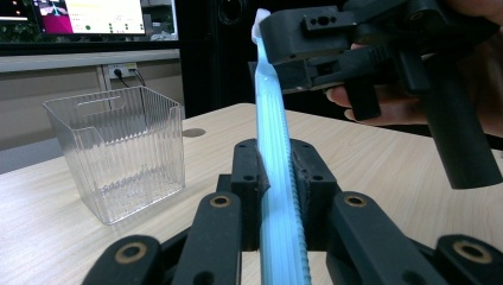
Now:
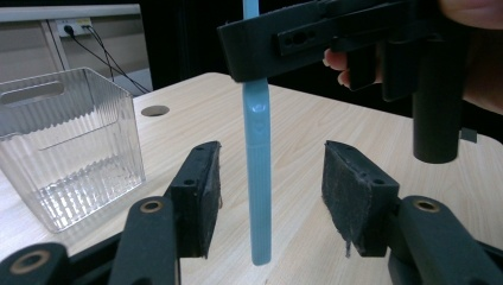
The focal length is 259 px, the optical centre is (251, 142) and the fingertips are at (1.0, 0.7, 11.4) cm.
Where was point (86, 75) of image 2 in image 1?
[141, 93]
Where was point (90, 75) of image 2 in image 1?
[145, 93]
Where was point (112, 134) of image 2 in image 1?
[158, 147]
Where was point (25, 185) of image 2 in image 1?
[89, 185]
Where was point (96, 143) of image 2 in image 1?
[146, 155]
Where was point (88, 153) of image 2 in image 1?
[139, 163]
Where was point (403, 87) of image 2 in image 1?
[423, 78]
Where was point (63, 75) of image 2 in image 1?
[124, 91]
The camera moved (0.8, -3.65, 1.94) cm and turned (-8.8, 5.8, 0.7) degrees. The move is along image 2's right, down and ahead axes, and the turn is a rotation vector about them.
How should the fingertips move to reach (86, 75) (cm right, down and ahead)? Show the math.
In image 1: (141, 93)
Lens distortion: small
Without the rotation = (141, 93) rotated by (8.8, -5.8, -0.7) degrees = (102, 48)
Shift in y = 48 − 75 = -27 px
Pixels from centre = 48 − 142 = -94 px
Depth = (focal length × move down − pixels from centre × move ahead) / shift = (259 × (-3.65) − (-94) × 1.94) / (-27) = (-945.35 − (-182.36)) / (-27) = -762.99 / (-27) = 28.3 cm
Right of the camera ≈ -18.3 cm
Down from the camera ≈ -7.5 cm
Offset = (right, down, depth) − fingertips = (-18.3, -7.5, 28.3) − (1.0, 0.7, 11.4) = (-19.3, -8.2, 16.9) cm
Is that point where the fingertips would close? no
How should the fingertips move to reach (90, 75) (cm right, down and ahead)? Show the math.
In image 1: (145, 93)
Lens distortion: small
Without the rotation = (145, 93) rotated by (8.8, -5.8, -0.7) degrees = (106, 48)
Shift in y = 48 − 75 = -27 px
Pixels from centre = 48 − 142 = -94 px
Depth = (focal length × move down − pixels from centre × move ahead) / shift = (259 × (-3.65) − (-94) × 1.94) / (-27) = (-945.35 − (-182.36)) / (-27) = -762.99 / (-27) = 28.3 cm
Right of the camera ≈ -17.8 cm
Down from the camera ≈ -7.5 cm
Offset = (right, down, depth) − fingertips = (-17.8, -7.5, 28.3) − (1.0, 0.7, 11.4) = (-18.8, -8.2, 16.9) cm
Is that point where the fingertips would close? no
